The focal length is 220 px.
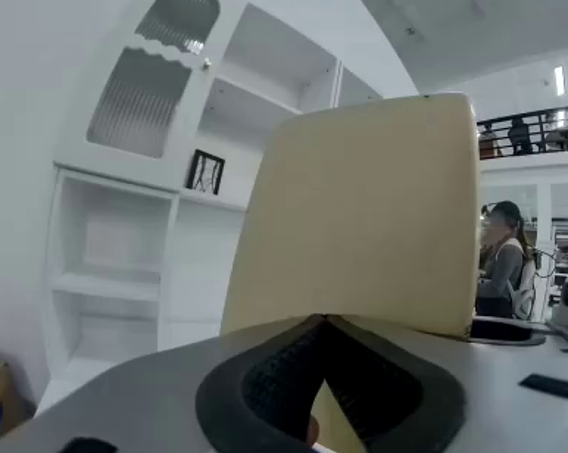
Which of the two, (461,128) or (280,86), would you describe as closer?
(461,128)

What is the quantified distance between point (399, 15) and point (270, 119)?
4320 mm

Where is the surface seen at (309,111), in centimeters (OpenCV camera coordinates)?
(9.3, -46.0, 80.8)

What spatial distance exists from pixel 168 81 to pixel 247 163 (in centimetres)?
41.0

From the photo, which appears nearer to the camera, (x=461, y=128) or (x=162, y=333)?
(x=461, y=128)

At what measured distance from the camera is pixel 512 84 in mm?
2161

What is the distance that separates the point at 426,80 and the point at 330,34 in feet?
11.537

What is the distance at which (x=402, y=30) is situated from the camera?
2840 millimetres

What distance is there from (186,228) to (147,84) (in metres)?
0.445

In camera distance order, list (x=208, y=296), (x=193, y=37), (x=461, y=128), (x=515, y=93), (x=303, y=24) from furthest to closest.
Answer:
1. (x=515, y=93)
2. (x=303, y=24)
3. (x=208, y=296)
4. (x=193, y=37)
5. (x=461, y=128)

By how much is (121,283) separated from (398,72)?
1.981m

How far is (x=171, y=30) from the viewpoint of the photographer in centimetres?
43.6

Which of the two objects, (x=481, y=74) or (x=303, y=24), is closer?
(x=303, y=24)

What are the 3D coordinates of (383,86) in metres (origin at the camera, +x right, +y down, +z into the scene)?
(0.640, -0.942, 1.208)

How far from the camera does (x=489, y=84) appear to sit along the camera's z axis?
2.494m

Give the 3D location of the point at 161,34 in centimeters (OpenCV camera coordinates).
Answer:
(-33.7, -47.4, 42.7)

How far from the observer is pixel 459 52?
2.488m

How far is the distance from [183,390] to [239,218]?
780mm

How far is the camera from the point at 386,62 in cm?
123.4

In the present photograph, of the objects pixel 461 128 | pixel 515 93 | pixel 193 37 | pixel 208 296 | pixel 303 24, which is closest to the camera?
pixel 461 128

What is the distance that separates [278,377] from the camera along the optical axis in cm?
7.6

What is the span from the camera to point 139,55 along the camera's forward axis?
41.2cm

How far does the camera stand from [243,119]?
744 mm
